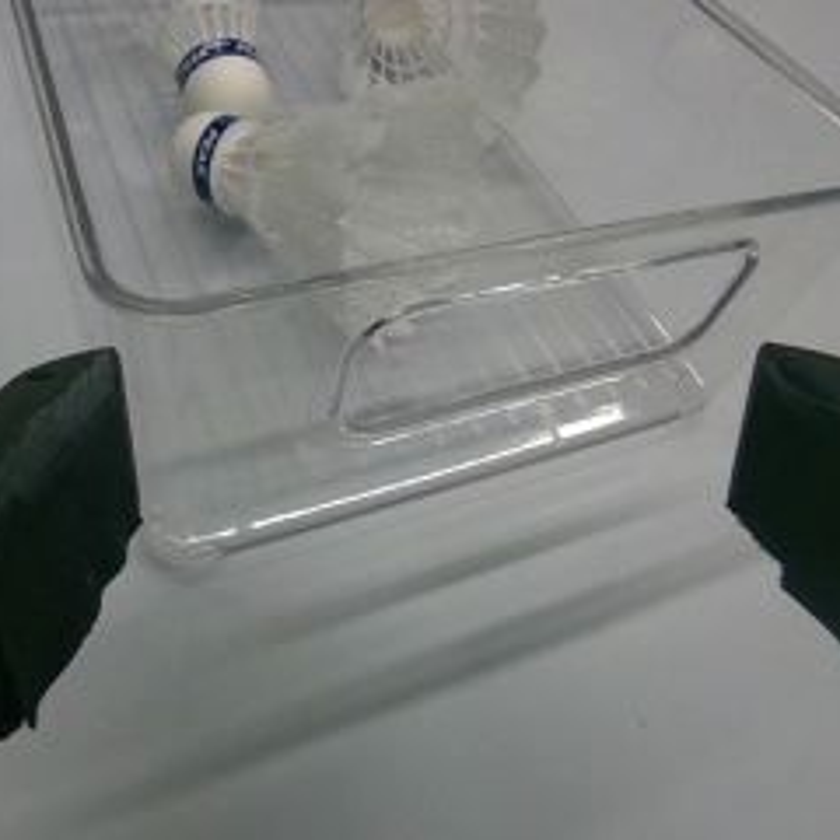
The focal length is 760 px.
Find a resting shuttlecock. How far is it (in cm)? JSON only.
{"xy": [348, 180], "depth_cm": 15.5}
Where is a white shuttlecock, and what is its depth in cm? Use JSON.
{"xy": [414, 40], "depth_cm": 26.0}
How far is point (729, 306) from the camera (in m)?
0.158
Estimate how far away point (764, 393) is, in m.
0.091
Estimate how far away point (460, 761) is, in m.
0.140
